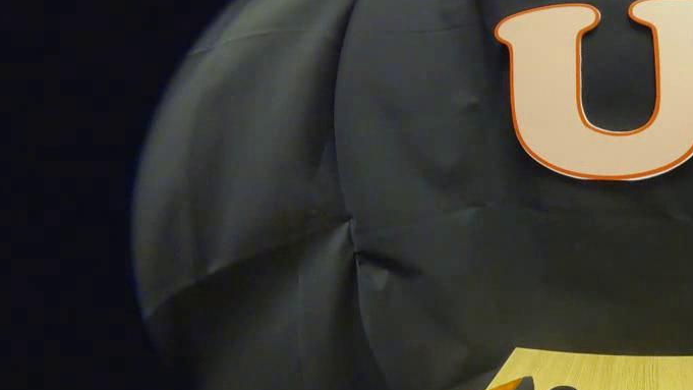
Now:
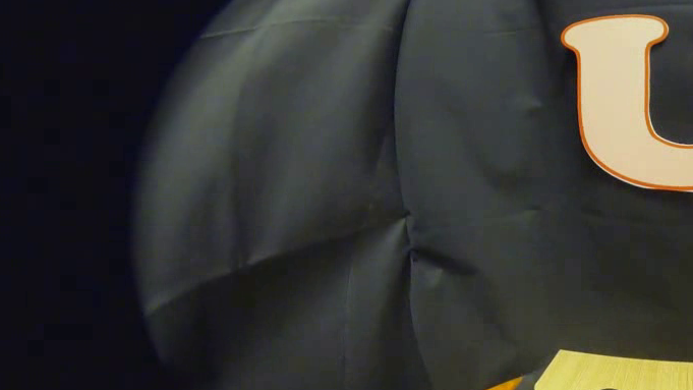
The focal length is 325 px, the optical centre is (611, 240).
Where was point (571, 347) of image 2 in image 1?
[526, 345]
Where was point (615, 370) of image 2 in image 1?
[570, 366]
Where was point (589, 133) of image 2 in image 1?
[522, 126]
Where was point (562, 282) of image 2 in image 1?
[508, 279]
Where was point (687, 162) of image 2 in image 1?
[621, 150]
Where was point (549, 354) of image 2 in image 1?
[504, 353]
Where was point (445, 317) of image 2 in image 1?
[394, 318]
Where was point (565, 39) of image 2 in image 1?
[498, 32]
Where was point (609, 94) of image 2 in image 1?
[541, 85]
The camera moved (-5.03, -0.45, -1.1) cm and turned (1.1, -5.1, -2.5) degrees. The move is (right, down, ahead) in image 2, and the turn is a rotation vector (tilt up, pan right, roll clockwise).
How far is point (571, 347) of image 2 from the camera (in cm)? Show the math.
Match in image 1: (526, 345)
Lens distortion: too large to triangulate
Depth ≈ 69.5 cm
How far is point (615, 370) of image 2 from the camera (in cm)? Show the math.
Match in image 1: (570, 366)
Lens distortion: too large to triangulate
Depth ≈ 64.0 cm
